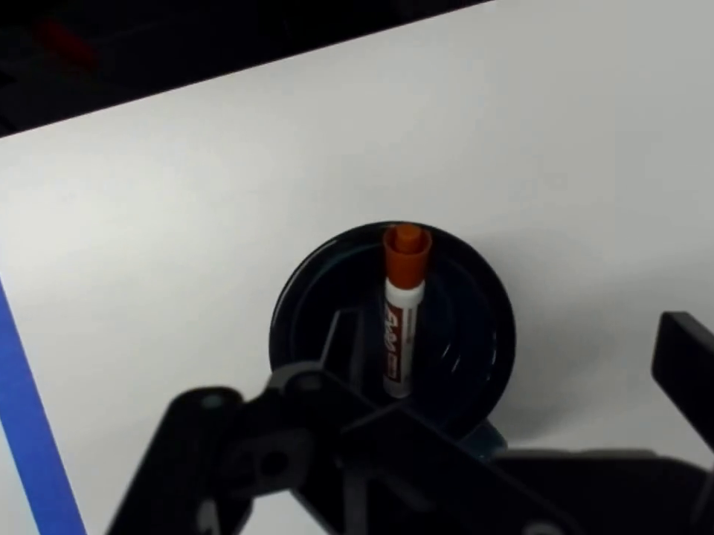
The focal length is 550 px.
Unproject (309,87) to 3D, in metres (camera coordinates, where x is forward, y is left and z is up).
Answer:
(0.314, 0.027, 0.103)

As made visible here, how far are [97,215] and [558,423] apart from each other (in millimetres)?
288

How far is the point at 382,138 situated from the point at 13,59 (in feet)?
1.193

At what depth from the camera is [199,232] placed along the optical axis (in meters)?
0.314

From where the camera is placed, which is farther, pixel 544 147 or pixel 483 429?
pixel 544 147

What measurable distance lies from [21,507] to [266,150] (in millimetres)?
239

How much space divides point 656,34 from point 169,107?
28.5cm

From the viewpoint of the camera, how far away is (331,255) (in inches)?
8.94

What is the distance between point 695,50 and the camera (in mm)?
310

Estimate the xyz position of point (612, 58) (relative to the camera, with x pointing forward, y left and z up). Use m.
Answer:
(0.311, -0.150, 0.124)

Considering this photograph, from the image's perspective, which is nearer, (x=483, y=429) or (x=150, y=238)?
(x=483, y=429)

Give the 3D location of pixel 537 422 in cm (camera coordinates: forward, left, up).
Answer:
(31.4, -10.6, -9.2)

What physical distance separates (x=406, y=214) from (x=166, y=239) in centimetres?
13.5

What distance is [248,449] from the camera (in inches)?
4.38

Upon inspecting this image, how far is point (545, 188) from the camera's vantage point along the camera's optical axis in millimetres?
312

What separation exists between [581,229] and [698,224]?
72 millimetres

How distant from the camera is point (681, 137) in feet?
1.019

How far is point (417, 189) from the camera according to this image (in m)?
0.312

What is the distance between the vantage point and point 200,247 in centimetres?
31.4

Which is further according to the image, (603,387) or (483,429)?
(603,387)

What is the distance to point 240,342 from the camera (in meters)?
0.314
